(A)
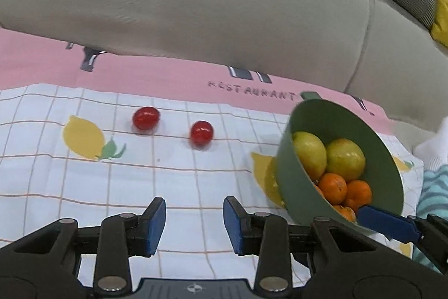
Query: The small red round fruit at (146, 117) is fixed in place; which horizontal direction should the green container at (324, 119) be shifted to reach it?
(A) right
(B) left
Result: B
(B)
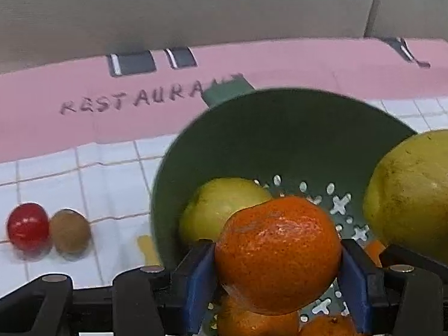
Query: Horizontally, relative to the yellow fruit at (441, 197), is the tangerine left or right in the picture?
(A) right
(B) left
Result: B
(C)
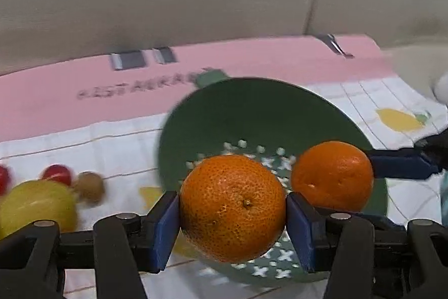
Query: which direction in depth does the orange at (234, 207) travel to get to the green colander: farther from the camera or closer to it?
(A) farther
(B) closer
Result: A
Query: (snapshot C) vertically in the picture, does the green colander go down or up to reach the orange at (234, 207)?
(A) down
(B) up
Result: A
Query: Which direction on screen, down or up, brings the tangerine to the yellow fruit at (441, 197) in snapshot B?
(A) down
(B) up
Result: B
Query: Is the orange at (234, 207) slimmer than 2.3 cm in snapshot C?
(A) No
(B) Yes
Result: A
